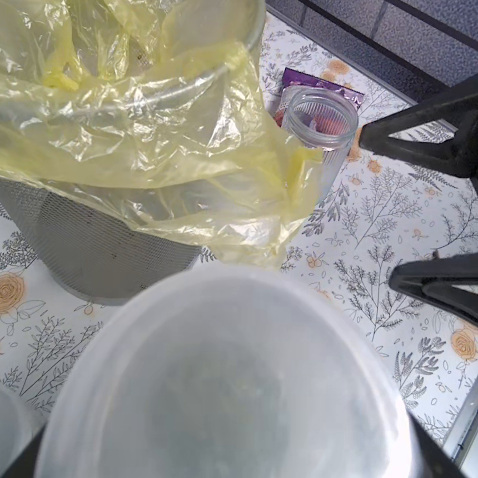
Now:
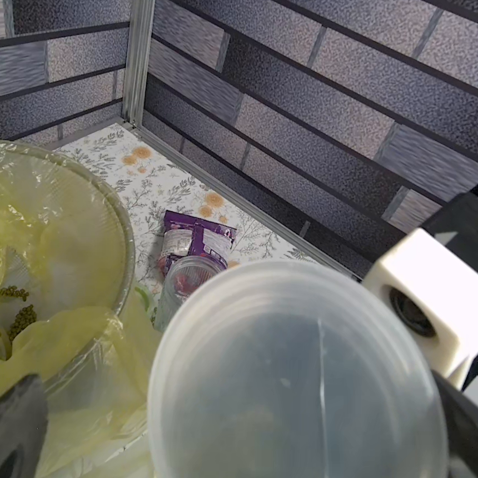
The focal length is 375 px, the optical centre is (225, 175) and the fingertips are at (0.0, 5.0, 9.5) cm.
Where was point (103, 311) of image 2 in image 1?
[233, 41]
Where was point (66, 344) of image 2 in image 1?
[192, 63]
